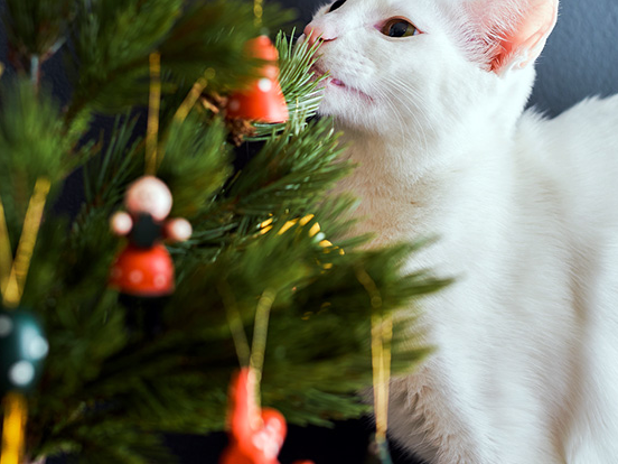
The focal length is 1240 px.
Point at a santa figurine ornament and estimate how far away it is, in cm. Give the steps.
Pixel: (146, 250)
Edges: (146, 332), (150, 176)
Size in pixels = sqrt((150 - 146)^2 + (332 - 176)^2) = 156 px
Real size: about 5.3 cm
Distance = focal length * real size / size in pixels = 1240 * 5.3 / 156 = 42.1 cm
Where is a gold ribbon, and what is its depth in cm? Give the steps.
Pixel: (378, 355)
Edges: (361, 268), (385, 441)
Size in pixels = sqrt((385 - 361)^2 + (441 - 268)^2) = 175 px
Real size: about 6.3 cm
Distance = focal length * real size / size in pixels = 1240 * 6.3 / 175 = 44.6 cm
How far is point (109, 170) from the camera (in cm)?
51.2
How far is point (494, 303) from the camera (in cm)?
67.4
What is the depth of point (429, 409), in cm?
65.5
